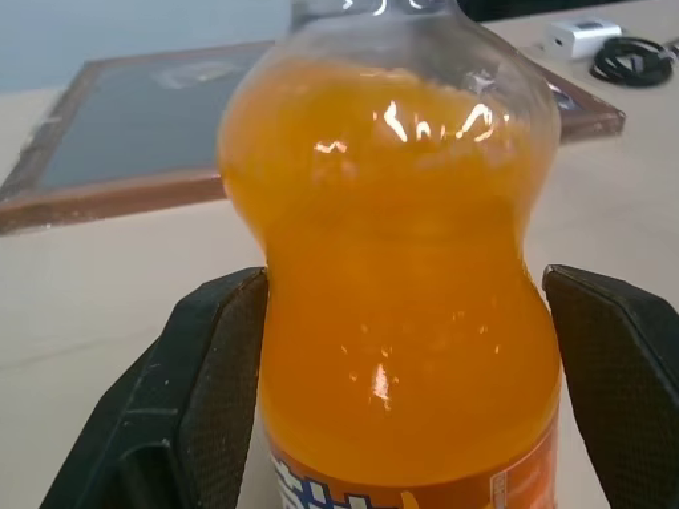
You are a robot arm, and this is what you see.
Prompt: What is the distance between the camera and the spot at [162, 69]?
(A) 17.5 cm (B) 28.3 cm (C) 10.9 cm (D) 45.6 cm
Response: D

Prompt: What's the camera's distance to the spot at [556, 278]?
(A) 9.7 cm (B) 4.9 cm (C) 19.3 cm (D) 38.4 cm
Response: A

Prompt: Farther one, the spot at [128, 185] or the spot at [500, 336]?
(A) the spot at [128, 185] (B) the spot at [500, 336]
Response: A

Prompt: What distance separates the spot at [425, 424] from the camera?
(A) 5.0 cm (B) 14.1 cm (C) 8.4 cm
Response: C

